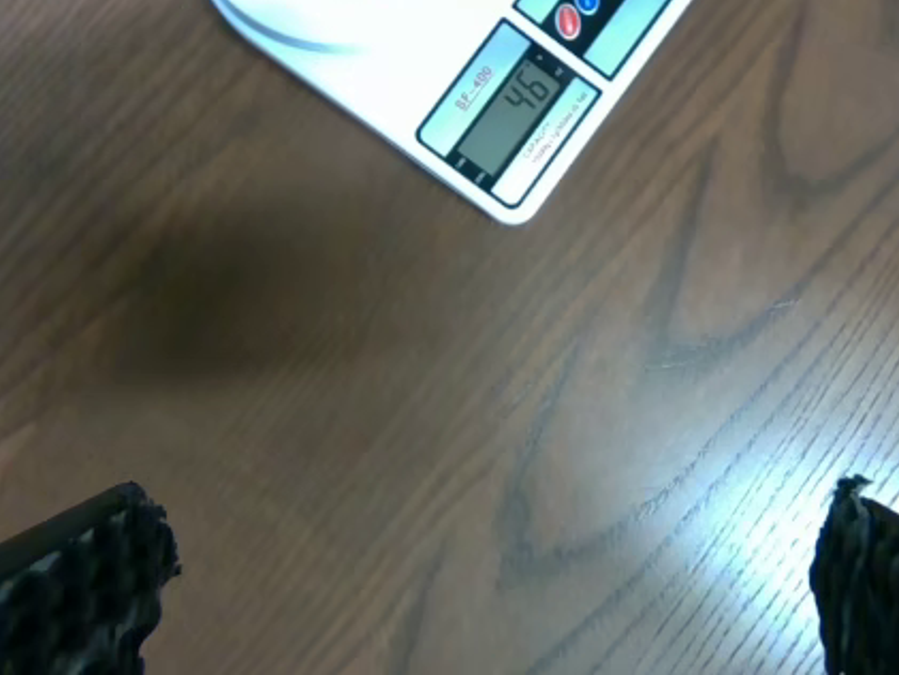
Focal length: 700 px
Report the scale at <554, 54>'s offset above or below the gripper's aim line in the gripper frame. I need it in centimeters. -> Up by 3.1 cm
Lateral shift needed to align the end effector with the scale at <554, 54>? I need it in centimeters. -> Right by 2.5 cm
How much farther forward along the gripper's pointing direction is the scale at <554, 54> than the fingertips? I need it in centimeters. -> 25.2 cm
